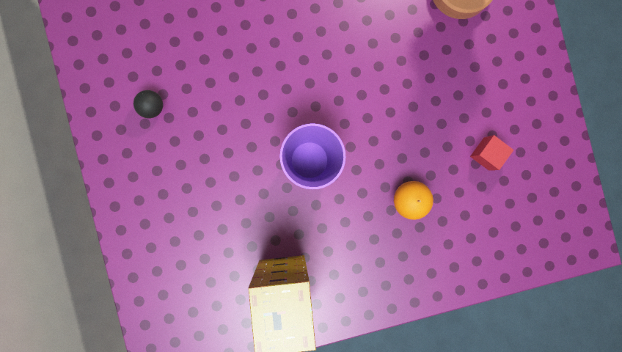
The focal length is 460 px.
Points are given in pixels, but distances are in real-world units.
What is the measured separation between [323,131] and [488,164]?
0.274 meters

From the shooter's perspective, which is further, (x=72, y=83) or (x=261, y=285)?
(x=72, y=83)

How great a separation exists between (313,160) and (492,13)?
1.238 feet

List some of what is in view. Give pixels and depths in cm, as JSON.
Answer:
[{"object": "ball", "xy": [148, 104], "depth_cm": 68.1}, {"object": "box", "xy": [282, 306], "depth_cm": 53.5}, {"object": "cup", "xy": [312, 156], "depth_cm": 72.8}, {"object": "cube", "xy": [491, 153], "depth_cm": 70.6}]

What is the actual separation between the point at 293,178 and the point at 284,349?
8.76 inches

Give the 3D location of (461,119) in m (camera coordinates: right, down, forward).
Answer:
(0.243, -0.091, 0.744)

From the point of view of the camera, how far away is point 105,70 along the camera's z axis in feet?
2.361

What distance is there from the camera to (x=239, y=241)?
72.5cm

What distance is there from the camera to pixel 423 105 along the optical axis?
74.1 centimetres

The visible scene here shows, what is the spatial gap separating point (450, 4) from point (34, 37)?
80.0 centimetres

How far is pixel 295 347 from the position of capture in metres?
0.535

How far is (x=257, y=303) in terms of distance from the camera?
533 millimetres

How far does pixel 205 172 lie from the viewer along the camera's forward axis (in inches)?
28.52

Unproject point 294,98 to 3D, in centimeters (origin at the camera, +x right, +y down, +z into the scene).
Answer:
(-2.6, -12.3, 73.2)

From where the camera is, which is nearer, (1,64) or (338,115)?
(338,115)

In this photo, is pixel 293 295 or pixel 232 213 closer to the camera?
pixel 293 295

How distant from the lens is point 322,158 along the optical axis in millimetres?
729

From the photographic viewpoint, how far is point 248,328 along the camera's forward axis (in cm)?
72.4
